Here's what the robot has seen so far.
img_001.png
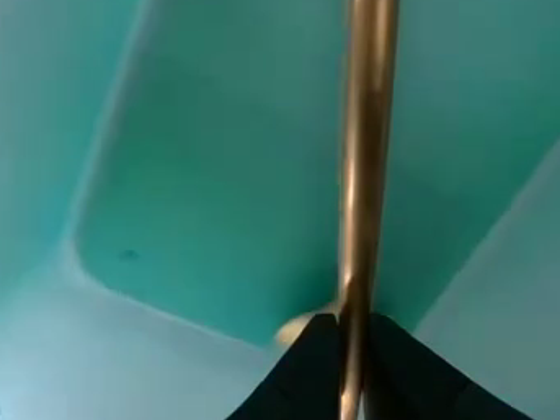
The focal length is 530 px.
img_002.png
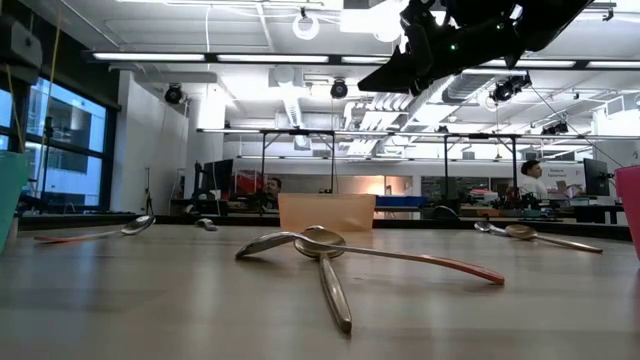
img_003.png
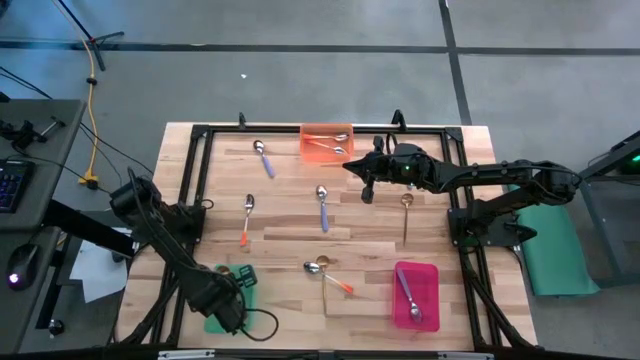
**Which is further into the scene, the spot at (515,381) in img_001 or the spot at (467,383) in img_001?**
The spot at (515,381) in img_001.

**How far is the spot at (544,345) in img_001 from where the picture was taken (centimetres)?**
Around 16.7 cm.

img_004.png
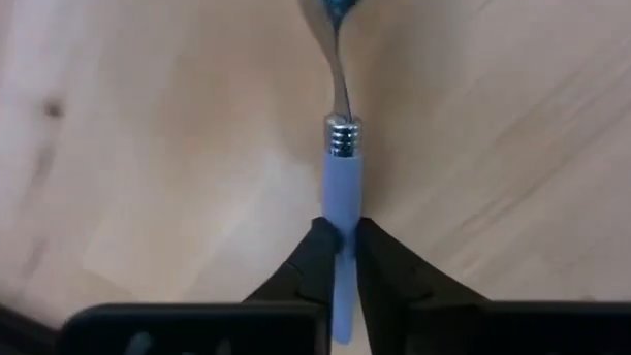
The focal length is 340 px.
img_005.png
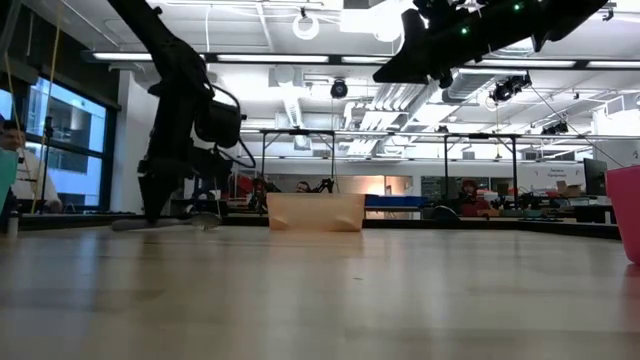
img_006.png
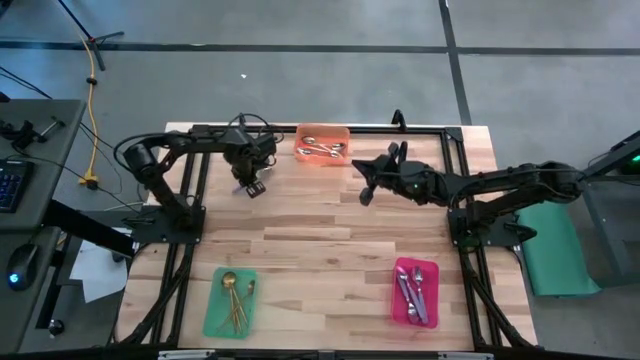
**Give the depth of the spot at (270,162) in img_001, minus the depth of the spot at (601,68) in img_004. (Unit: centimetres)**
6.2 cm.

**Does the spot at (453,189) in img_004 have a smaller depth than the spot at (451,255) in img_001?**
Yes.

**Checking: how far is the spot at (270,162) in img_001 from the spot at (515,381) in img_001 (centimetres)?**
Around 11.4 cm.

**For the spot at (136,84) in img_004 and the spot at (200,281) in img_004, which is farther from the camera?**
The spot at (200,281) in img_004.

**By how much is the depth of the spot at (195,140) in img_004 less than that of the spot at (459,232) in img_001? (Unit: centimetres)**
5.1 cm.

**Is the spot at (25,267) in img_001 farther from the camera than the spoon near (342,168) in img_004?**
Yes.

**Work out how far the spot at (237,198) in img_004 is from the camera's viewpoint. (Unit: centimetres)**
Around 11.0 cm.

